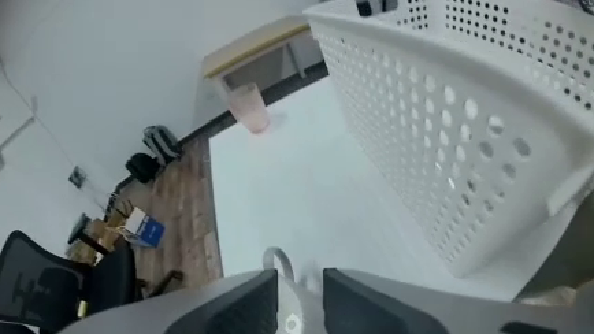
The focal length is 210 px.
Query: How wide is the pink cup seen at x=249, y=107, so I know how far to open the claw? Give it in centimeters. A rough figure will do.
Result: 7 cm
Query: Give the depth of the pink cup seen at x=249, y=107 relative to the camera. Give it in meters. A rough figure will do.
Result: 0.42 m
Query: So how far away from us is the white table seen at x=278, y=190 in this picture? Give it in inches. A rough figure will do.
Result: 14 in
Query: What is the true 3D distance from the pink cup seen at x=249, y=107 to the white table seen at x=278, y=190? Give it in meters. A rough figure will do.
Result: 0.19 m
